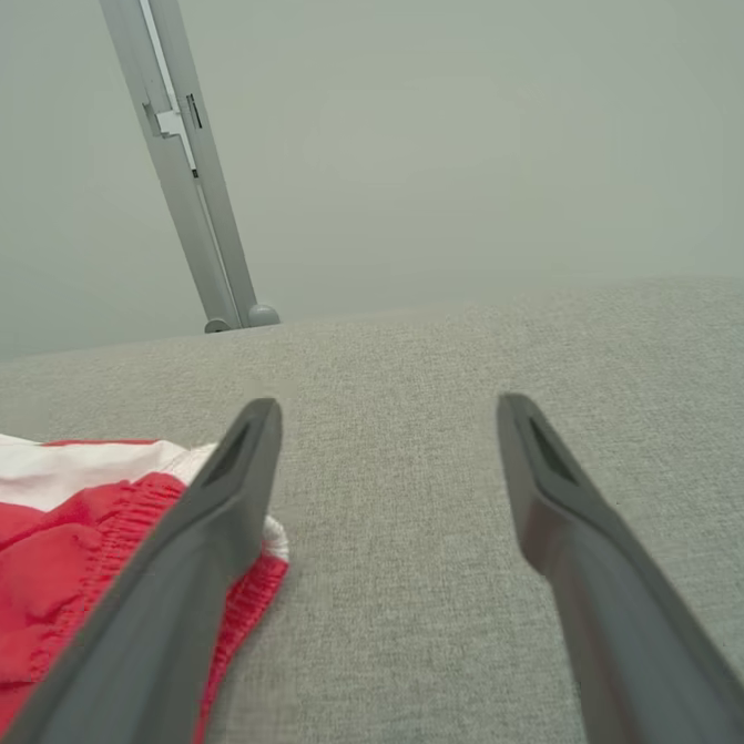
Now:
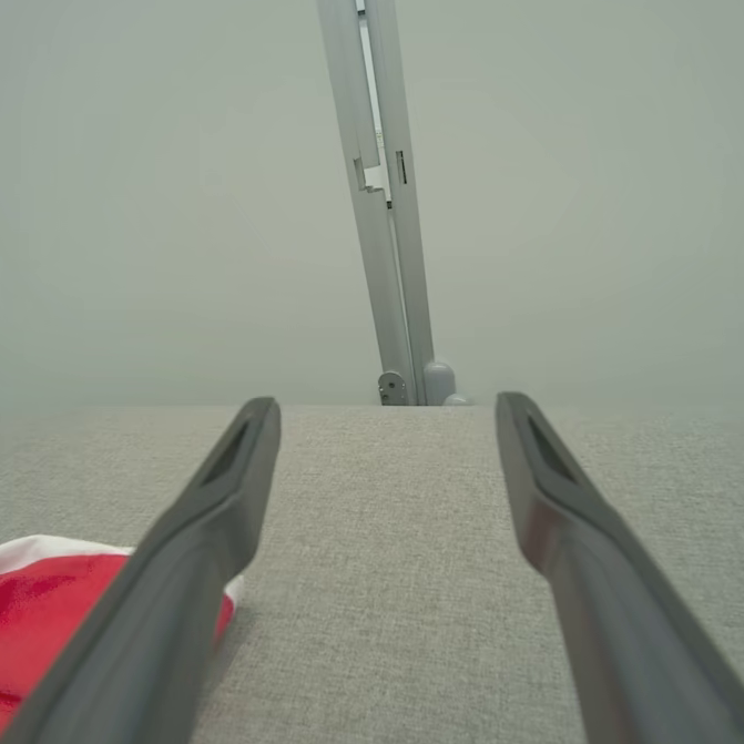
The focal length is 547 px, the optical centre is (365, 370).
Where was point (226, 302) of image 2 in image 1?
[29, 264]
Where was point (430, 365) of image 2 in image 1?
[254, 309]
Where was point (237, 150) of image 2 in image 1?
[16, 98]
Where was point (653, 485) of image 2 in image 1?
[404, 351]
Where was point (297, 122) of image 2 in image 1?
[78, 67]
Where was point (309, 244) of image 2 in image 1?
[110, 195]
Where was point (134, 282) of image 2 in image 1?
out of view
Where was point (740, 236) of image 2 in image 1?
[500, 164]
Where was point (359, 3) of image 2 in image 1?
out of view
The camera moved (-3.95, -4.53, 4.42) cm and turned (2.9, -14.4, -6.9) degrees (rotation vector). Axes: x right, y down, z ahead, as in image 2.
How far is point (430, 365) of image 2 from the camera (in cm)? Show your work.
Match in image 1: (254, 309)
Lens distortion: small
Corrected for the turn = (254, 309) rotated by (-2.9, 14.4, 6.9) degrees = (399, 333)
Disparity in y = 333 - 365 = -32 px
Pixels from centre = 333 - 370 = -37 px
Depth = (focal length * move down - pixels from centre * move ahead) / disparity = (547 * (-4.53) - (-37) * 4.42) / (-32) = (-2477.91 - (-163.54)) / (-32) = -2314.37 / (-32) = 72.3 cm
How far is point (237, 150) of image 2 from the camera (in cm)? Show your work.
Match in image 1: (16, 98)
Lens distortion: too large to triangulate
Depth by eye: about 63.0 cm
